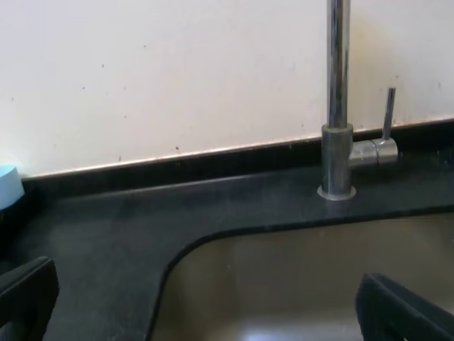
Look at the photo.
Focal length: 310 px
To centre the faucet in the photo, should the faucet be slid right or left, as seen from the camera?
Left.
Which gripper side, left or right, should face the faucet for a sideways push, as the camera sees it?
Right.
